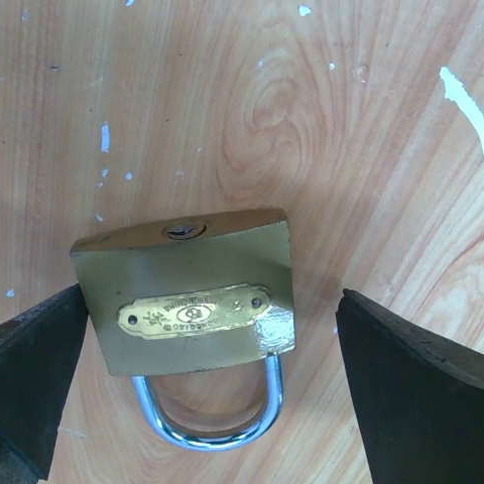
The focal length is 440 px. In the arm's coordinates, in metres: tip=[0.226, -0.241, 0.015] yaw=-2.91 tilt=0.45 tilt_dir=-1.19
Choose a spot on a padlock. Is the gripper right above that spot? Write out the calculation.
Padlock: at (185, 277)
Spot straight below the gripper: (211, 297)
Gap right in the image ≈ -0.007 m
Gap up in the image ≈ 0.015 m
Image right, in the arm's axes = (cos(yaw), sin(yaw)) = (cos(-2.91), sin(-2.91)) = (-0.973, -0.230)
Image up, in the arm's axes = (-sin(yaw), cos(yaw)) = (0.230, -0.973)
Move = gap right · image right + gap up · image up = -0.007 · (-0.973, -0.230) + 0.015 · (0.230, -0.973) = (0.010, -0.013) m
Target = tip + move = (0.226, -0.241) + (0.010, -0.013) = (0.236, -0.254) m
Distance to move = √(0.010² + (-0.013)²) = 0.016 m
Lined up (within 0.02 m)? 0.016 < 0.02, so yes
